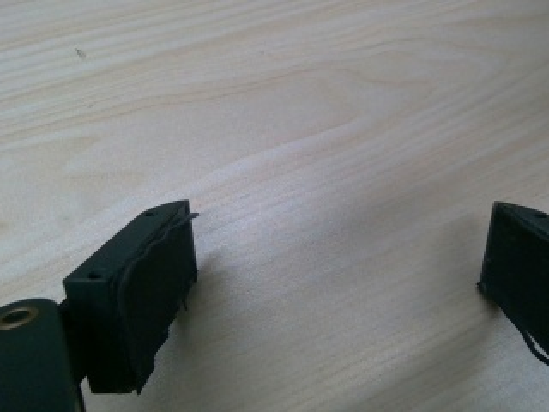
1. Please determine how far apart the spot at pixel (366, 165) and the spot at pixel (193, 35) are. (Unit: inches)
My estimate is 3.6 inches.
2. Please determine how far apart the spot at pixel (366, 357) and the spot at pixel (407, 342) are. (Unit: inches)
My estimate is 0.5 inches.
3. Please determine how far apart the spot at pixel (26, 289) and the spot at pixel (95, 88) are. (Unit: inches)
My estimate is 3.0 inches.
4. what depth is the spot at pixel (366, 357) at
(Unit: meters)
The depth is 0.092 meters.
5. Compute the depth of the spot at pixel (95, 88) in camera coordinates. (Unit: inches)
The camera is 5.6 inches from the spot at pixel (95, 88).
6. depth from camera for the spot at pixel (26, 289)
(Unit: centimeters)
It's about 10.7 centimeters away.
